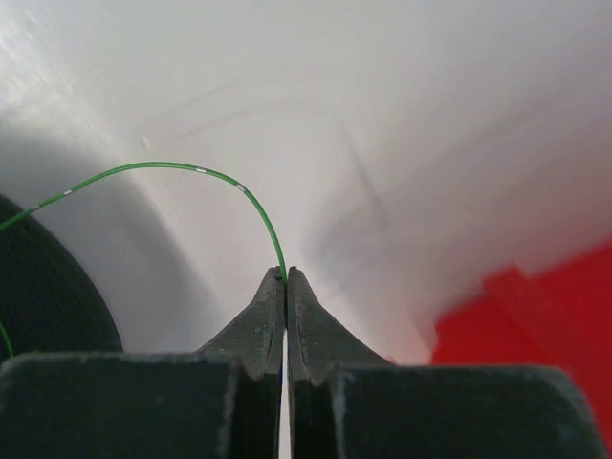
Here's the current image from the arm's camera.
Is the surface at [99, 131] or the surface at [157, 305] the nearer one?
surface at [99, 131]
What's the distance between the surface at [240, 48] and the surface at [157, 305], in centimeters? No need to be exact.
11
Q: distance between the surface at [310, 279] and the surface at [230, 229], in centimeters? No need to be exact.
4
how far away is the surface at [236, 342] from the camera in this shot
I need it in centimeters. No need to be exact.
8
